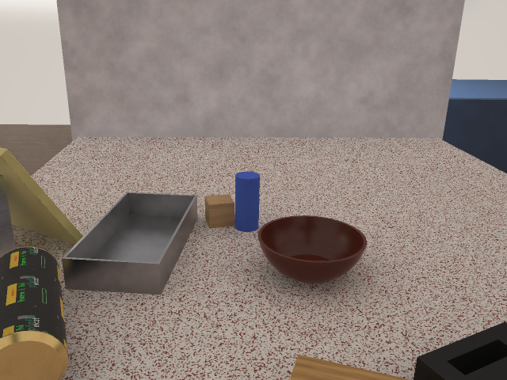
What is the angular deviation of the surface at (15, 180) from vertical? 32 degrees.
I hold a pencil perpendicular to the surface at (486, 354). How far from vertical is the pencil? 90 degrees.
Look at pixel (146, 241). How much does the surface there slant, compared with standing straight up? 90 degrees.
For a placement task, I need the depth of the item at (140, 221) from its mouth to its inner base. 1.2 inches.
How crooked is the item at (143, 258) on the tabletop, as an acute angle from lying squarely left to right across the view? 86 degrees.
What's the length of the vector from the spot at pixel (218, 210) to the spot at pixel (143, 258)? 4.5 inches.
